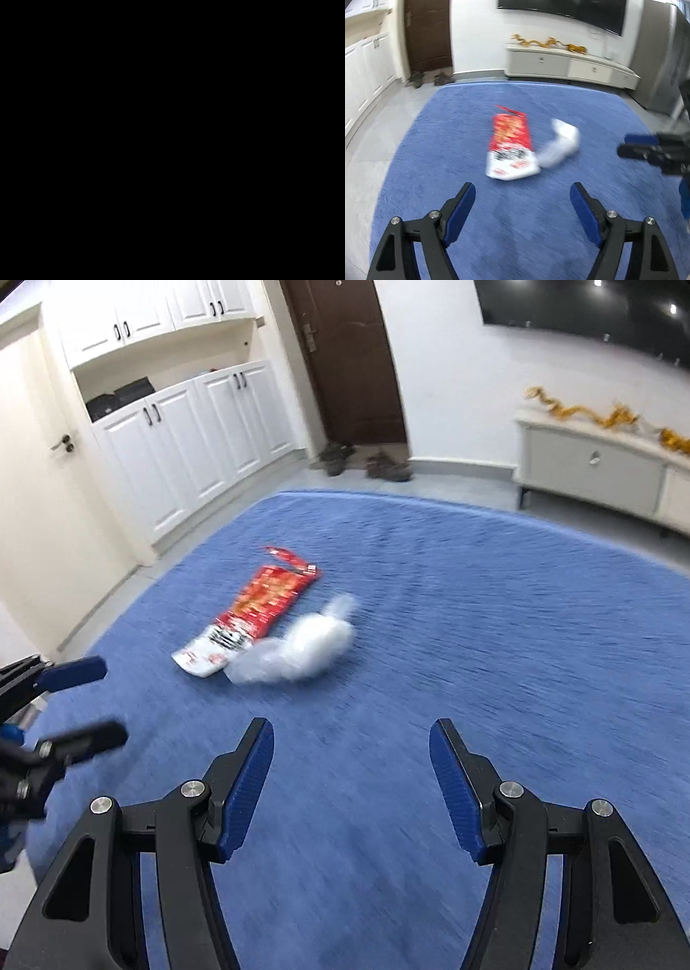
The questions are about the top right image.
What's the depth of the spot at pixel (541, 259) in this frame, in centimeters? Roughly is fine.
12 cm from the camera.
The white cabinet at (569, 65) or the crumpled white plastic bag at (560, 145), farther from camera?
The white cabinet is further.
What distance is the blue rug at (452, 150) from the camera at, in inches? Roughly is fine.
Close to 9 in.
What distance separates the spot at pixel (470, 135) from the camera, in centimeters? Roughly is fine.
Somewhere near 24 cm.
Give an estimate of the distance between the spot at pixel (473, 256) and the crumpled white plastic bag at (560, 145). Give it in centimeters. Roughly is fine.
My estimate is 18 cm.
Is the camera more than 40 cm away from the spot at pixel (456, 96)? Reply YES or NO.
NO
